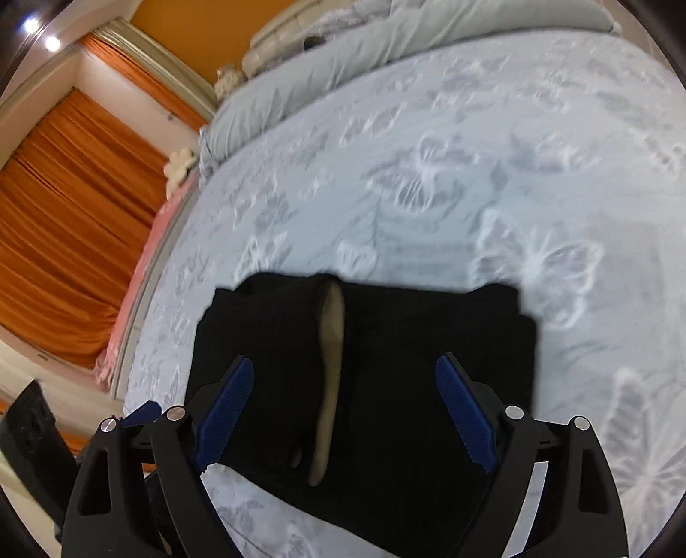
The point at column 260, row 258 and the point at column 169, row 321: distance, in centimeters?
36.0
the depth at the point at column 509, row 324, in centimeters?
15.4
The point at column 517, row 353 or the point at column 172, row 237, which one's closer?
point at column 517, row 353
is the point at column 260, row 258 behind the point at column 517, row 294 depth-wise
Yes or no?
Yes
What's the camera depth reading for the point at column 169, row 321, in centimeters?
55.1
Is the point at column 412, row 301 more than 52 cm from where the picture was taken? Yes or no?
No
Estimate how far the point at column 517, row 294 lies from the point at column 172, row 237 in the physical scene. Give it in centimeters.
198.1
